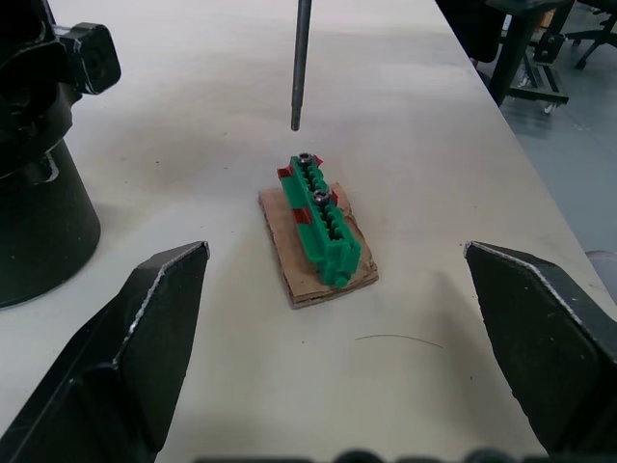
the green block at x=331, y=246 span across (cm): 1.4
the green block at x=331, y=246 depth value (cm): 10.1
